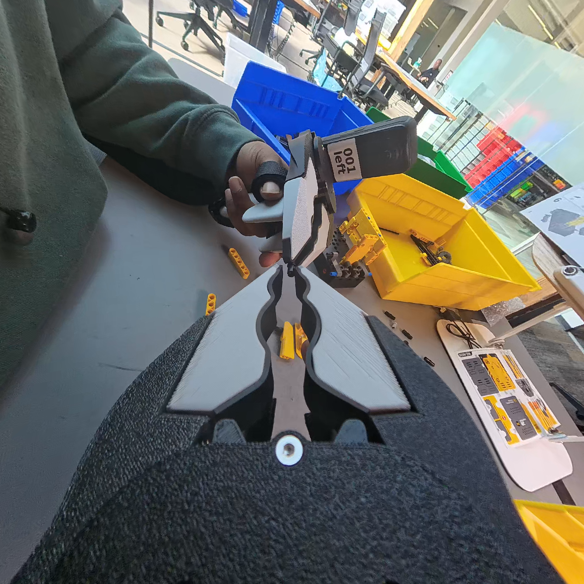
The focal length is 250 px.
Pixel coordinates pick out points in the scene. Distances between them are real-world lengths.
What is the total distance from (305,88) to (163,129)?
348mm

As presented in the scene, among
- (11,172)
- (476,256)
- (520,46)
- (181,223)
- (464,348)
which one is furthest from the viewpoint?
(520,46)

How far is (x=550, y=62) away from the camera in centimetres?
346.6

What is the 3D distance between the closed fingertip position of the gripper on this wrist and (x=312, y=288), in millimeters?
44

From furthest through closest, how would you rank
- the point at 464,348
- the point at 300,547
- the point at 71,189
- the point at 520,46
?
the point at 520,46, the point at 464,348, the point at 71,189, the point at 300,547

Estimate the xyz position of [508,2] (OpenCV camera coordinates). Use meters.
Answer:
(3.590, -4.800, 4.059)

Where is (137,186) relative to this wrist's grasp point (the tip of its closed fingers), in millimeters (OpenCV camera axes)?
(-178, -106, 129)

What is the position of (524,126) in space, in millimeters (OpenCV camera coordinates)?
(3468, -2465, 3654)

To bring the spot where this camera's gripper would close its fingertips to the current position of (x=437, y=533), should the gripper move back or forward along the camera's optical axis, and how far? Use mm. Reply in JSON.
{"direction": "back", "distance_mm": 112}

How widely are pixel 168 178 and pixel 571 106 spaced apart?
527.7 centimetres

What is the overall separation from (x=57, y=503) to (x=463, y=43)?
7185mm

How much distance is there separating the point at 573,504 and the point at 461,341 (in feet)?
0.741

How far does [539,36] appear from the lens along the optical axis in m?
3.712

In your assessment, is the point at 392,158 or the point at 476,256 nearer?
the point at 392,158

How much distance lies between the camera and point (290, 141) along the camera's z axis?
196mm

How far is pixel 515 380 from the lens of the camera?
15.43 inches

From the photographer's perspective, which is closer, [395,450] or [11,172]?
[395,450]

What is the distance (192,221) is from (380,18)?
12.062 ft

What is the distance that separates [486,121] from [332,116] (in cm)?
560.2

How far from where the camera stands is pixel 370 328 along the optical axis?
0.293 ft

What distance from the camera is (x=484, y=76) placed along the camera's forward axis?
424.3cm

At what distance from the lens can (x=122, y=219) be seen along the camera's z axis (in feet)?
0.821

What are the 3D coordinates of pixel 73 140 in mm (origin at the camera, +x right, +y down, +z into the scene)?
(-174, -121, 195)

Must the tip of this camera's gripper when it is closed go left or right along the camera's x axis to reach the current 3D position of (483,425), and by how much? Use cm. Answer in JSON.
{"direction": "right", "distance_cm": 25.1}

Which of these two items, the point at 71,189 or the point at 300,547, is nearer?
the point at 300,547

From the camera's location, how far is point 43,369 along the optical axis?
0.532 feet

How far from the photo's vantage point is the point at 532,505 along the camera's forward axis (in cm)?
20.5
